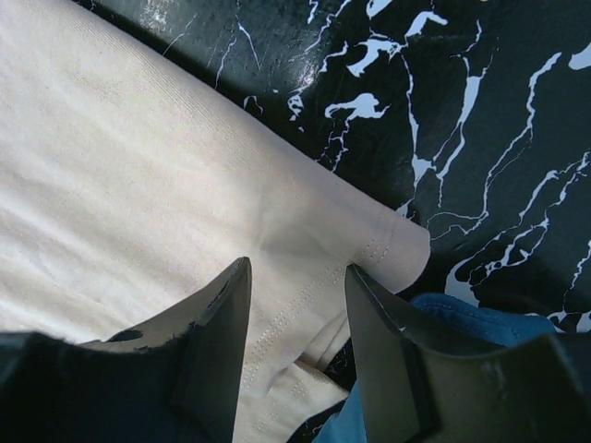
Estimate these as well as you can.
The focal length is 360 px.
the cloth at 140,182 lateral side relative to the gripper ... Left.
the cloth at 140,182 approach depth from the fingertips ... 0.035 m.
